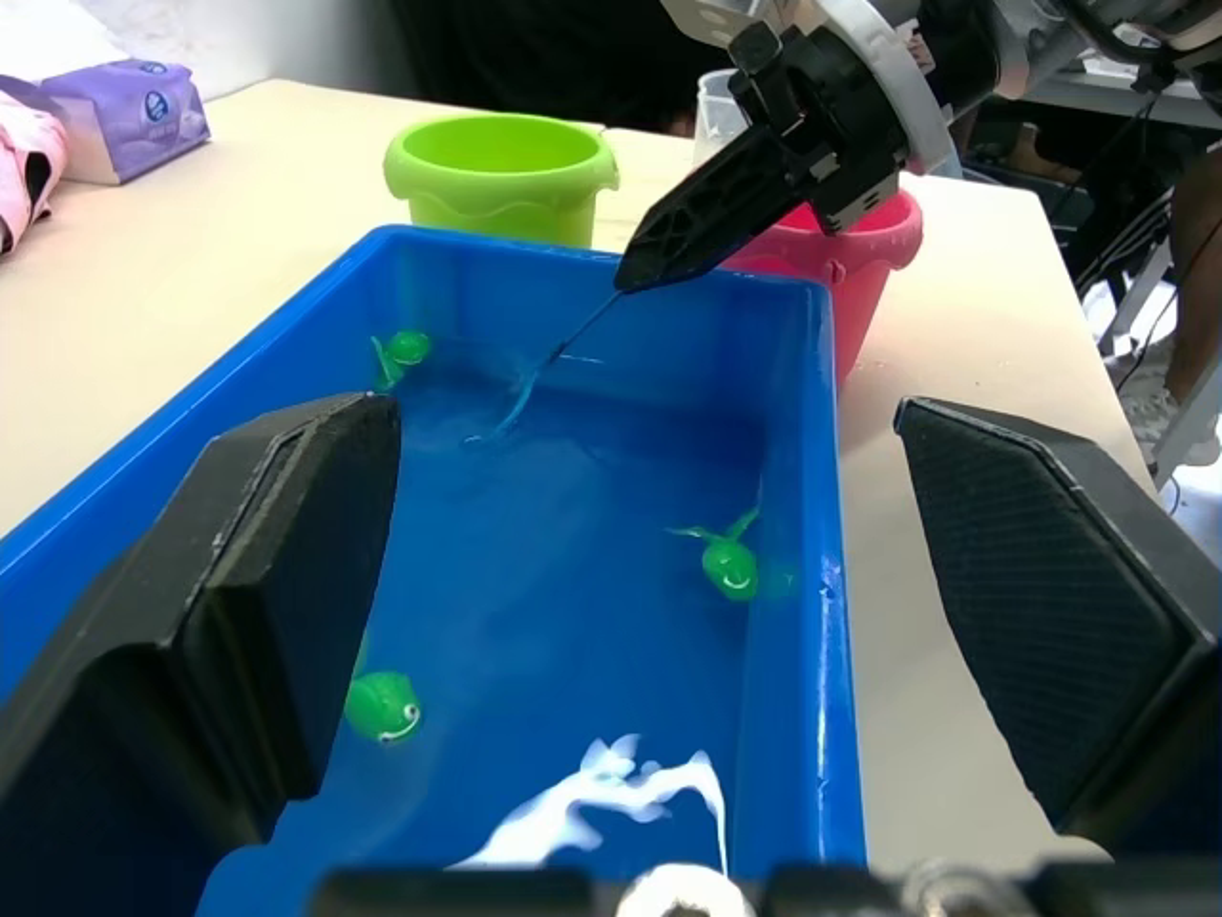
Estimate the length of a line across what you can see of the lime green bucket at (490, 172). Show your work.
Real size ≈ 10.7 cm
Edge pixels: (386, 159), (610, 188)
Size in the image = √((610 - 386)² + (188 - 159)²) = 226 px
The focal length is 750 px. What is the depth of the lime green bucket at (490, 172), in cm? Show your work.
Depth = focal length × real size / size in the image = 750 × 10.7 / 226 = 35.5 cm
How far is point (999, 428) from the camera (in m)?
0.08
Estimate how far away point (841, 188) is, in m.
0.24
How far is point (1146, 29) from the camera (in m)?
0.23
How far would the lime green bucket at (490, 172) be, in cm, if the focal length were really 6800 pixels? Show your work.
Depth = focal length × real size / size in the image = 6800 × 10.7 / 226 = 321.9 cm
